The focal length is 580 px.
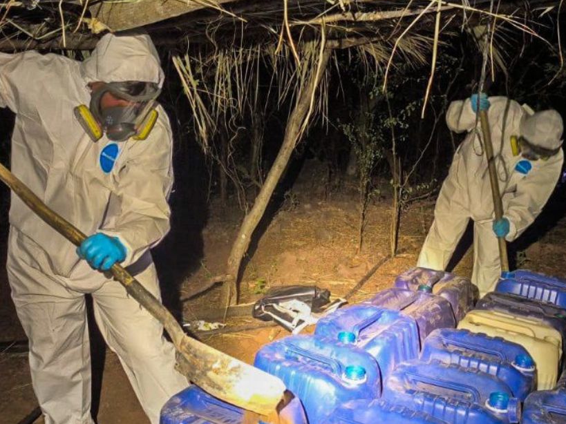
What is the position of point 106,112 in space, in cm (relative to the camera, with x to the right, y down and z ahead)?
(-89, -50, 301)

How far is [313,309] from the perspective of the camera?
4884 mm

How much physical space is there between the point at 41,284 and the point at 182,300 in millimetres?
2324

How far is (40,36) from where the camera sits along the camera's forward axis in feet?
10.4

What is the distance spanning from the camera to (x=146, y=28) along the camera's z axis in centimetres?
292

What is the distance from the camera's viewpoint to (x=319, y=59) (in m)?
3.39

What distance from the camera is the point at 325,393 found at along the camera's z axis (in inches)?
99.5

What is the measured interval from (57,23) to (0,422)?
7.96ft

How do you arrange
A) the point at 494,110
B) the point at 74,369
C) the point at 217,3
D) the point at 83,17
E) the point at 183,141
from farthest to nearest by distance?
the point at 183,141, the point at 494,110, the point at 74,369, the point at 83,17, the point at 217,3

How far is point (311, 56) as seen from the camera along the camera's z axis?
394cm

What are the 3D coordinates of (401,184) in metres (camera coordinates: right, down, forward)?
(1.42, -0.34, 6.92)

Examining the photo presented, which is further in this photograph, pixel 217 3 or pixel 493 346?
pixel 493 346

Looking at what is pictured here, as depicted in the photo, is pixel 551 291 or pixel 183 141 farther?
pixel 183 141

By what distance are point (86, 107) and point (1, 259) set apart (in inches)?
154

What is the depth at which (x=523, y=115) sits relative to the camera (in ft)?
15.6

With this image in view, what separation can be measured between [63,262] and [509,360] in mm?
2317

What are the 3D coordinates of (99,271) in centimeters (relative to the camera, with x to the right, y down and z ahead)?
(-95, 31, 310)

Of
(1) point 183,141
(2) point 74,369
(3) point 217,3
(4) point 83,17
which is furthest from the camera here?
(1) point 183,141

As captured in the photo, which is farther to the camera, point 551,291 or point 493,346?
point 551,291

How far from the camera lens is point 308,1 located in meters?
2.58

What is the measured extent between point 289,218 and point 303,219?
0.62ft

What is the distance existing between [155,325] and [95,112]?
46.4 inches

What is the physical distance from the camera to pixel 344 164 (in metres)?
10.7
